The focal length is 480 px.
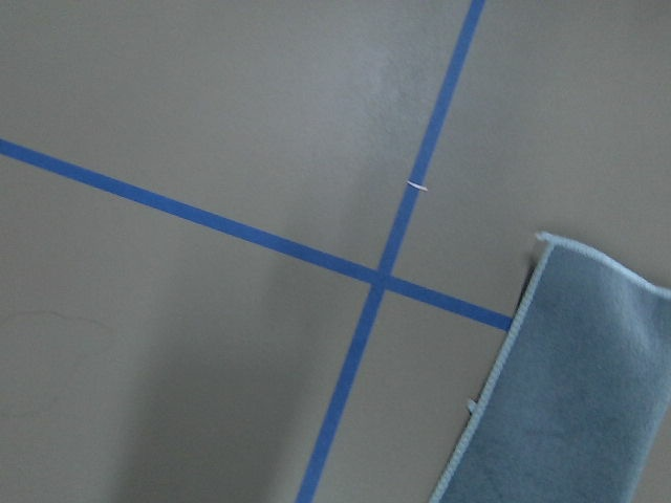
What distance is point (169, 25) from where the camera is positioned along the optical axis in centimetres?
35.7

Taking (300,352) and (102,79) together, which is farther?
(102,79)

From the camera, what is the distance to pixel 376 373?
319 mm

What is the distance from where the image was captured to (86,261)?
325mm

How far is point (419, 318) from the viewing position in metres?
0.33

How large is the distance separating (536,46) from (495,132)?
0.08 meters

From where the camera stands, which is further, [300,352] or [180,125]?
[180,125]

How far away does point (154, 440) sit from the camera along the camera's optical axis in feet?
1.01

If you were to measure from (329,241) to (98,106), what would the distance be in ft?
0.63

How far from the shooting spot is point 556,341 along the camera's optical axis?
325mm

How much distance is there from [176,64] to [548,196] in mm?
284

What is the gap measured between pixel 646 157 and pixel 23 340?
449 millimetres

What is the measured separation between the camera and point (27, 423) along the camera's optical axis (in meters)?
0.31

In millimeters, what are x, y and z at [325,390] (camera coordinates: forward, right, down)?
(316, -7, 92)

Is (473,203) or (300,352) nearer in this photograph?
(300,352)

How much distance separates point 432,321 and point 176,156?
210 millimetres

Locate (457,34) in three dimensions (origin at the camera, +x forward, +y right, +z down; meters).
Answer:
(0.365, 0.091, -0.163)

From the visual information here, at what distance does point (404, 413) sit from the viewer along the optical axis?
0.32 m

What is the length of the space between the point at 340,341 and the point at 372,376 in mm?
31

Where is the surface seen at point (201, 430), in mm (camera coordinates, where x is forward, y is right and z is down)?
(309, -86, 115)

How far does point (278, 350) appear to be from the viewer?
0.32m
